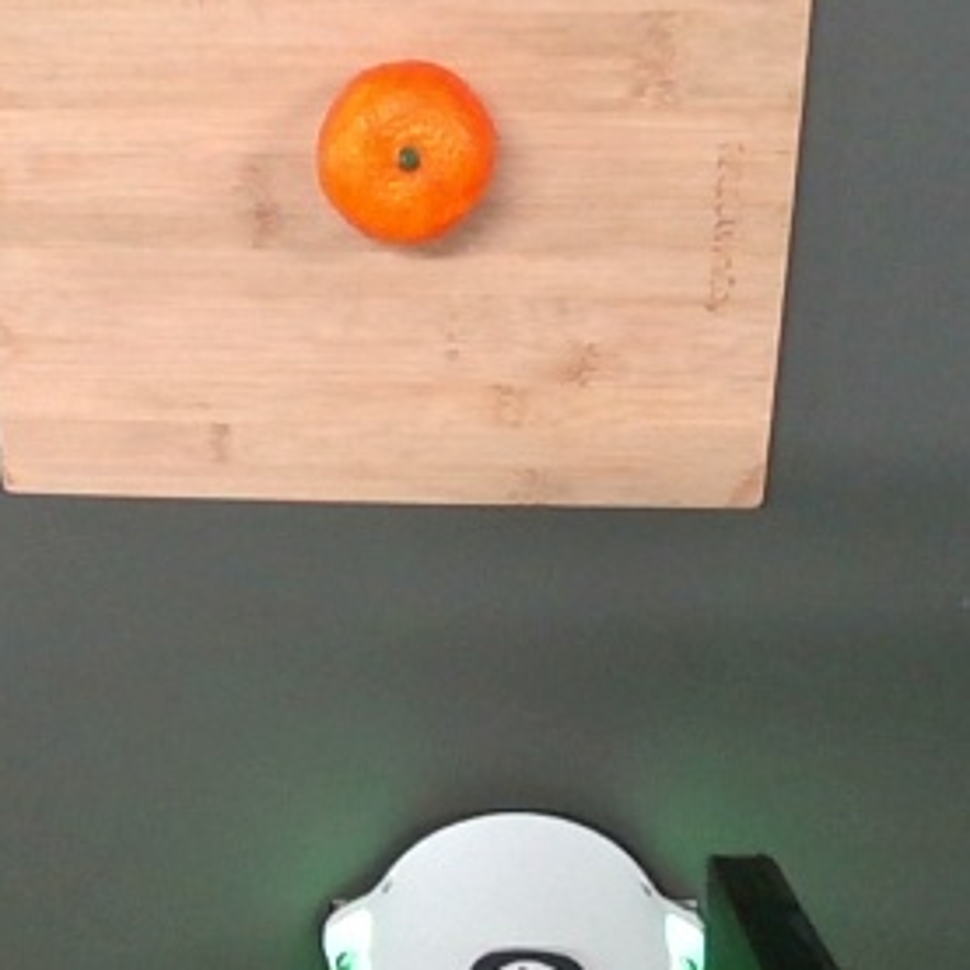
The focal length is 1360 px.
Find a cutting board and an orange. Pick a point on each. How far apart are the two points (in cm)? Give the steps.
Cutting board: pixel (197, 334), depth: about 56.7 cm
Orange: pixel (407, 138), depth: about 48.2 cm
Gap in the image plane: about 10.8 cm
Depth gap = 56.7 - 48.2 = 8.5 cm
Total distance = sqrt(gap in the image plane^2 + depth gap^2) = sqrt(10.8^2 + 8.5^2) = 13.7 cm
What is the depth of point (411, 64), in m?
0.503
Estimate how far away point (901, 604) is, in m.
0.606
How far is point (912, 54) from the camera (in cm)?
53.2
